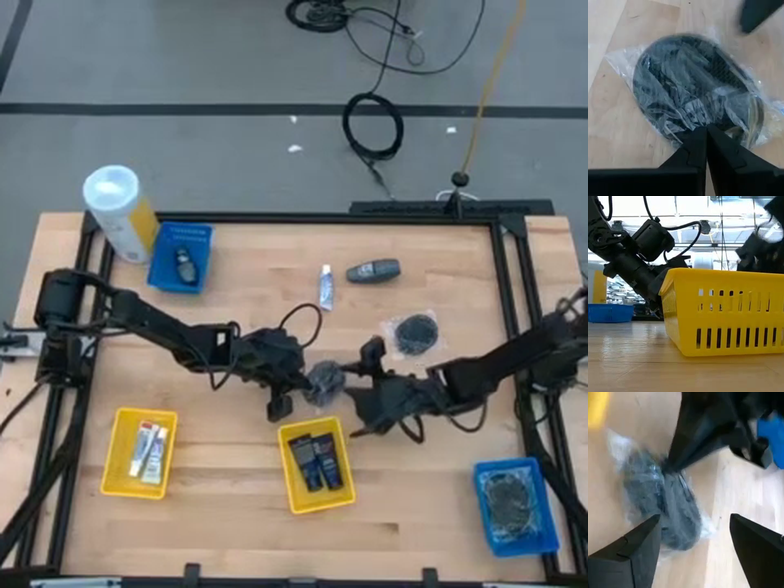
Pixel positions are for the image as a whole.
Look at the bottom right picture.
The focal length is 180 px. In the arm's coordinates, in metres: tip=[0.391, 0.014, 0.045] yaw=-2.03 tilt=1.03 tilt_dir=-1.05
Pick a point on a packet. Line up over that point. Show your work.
Packet: at (661, 503)
Spot straight below the gripper: (649, 532)
Offset right in the picture ≈ 0.005 m
Offset up in the picture ≈ 0.025 m
Picture right, in the arm's axes = (cos(yaw), sin(yaw)) = (cos(-2.03), sin(-2.03)) = (-0.443, -0.896)
Picture up, in the arm's axes = (-sin(yaw), cos(yaw)) = (0.896, -0.443)
Move = offset right * picture right + offset up * picture up = 0.005 * (-0.443, -0.896) + 0.025 * (0.896, -0.443) = (0.020, -0.016) m
Goal = tip + move = (0.391, 0.014) + (0.020, -0.016) = (0.411, -0.002) m
Distance to move = sqrt(0.020^2 + (-0.016)^2) = 0.026 m
Already lined up (within 0.02 m)? 0.026 >= 0.02, so no
